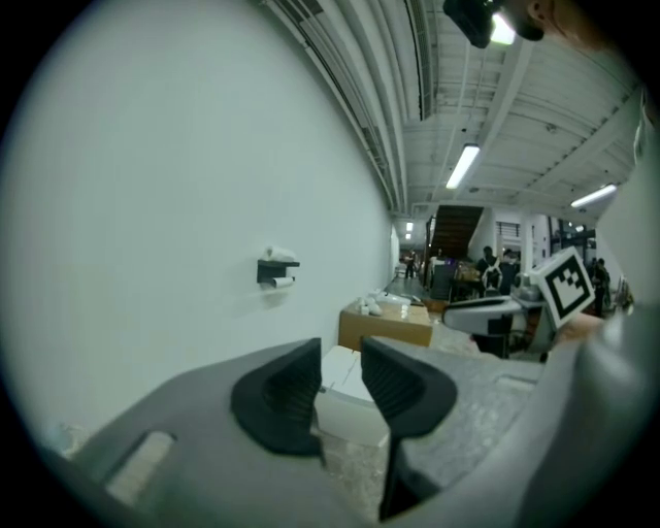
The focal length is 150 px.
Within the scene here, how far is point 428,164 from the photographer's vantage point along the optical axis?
2180mm

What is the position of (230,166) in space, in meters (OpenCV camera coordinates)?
(-0.356, -0.336, 0.436)

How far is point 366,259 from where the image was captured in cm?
199.7

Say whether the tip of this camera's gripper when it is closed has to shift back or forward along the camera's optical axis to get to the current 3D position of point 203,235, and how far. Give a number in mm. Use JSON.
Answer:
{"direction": "forward", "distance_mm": 279}

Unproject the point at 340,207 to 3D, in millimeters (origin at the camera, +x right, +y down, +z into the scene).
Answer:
(70, -460, 1263)

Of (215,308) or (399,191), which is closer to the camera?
(215,308)

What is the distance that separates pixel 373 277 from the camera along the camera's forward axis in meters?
2.387

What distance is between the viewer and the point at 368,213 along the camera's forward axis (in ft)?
6.560

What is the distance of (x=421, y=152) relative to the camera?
76.90 inches

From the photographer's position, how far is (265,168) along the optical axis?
579mm

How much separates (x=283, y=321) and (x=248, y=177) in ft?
2.146

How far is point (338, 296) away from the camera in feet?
4.230

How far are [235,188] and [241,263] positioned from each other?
0.899 feet

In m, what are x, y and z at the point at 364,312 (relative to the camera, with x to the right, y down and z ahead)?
(0.282, 0.446, 1.317)

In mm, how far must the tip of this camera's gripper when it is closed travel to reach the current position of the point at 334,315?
1189

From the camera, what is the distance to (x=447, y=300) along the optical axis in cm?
302.1

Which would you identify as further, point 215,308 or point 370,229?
point 370,229

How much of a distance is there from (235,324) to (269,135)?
2.655 ft

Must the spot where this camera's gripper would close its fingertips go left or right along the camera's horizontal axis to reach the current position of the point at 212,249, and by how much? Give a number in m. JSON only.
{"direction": "left", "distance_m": 0.386}

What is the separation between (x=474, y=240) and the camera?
3.327 metres

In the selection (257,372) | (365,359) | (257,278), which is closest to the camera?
(257,372)

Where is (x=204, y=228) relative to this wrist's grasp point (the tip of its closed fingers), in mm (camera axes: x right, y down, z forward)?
(-397, -157, 280)

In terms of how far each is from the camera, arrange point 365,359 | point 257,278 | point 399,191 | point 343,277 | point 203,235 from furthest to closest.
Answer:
point 399,191 > point 343,277 > point 257,278 > point 203,235 > point 365,359

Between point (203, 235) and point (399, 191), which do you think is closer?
point (203, 235)

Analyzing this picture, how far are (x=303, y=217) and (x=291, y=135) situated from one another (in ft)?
1.506

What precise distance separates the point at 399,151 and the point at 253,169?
1916 millimetres

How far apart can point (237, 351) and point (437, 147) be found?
3.111 metres
